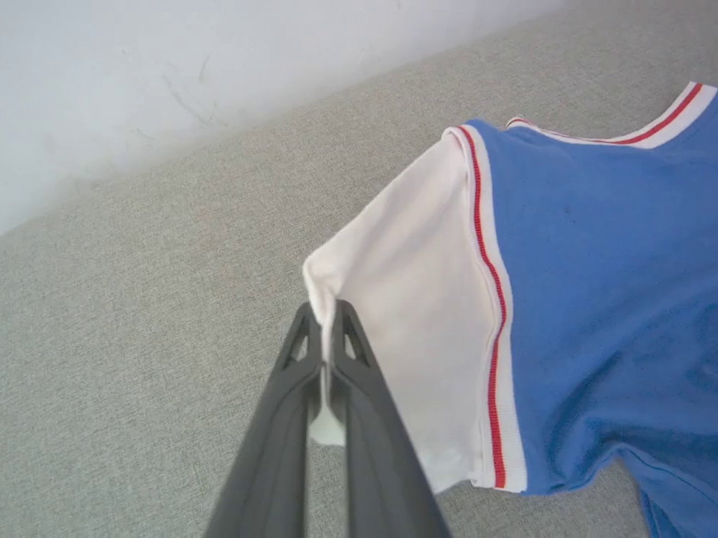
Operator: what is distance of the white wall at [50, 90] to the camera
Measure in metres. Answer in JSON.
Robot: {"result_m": 0.33}
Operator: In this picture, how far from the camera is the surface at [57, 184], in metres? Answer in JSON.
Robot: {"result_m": 0.40}
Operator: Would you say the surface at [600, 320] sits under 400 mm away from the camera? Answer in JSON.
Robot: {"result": true}
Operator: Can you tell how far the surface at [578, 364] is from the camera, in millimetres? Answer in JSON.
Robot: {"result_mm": 192}
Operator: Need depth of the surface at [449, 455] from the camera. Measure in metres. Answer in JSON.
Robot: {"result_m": 0.18}
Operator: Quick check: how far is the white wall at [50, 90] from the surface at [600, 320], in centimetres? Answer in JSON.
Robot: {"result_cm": 49}
